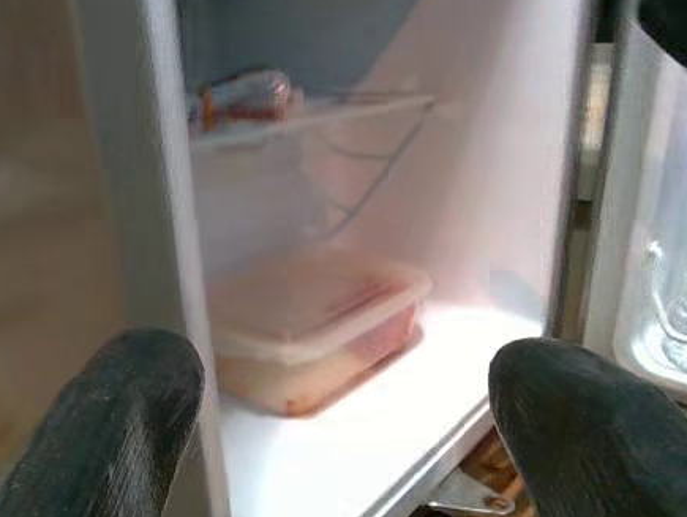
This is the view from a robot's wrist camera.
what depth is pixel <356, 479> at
roughly 0.37 m
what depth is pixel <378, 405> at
roughly 0.44 m
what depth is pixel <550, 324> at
roughly 0.52 m
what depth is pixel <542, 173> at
roughly 0.50 m
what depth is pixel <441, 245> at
roughly 0.56 m
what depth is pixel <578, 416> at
roughly 0.08 m
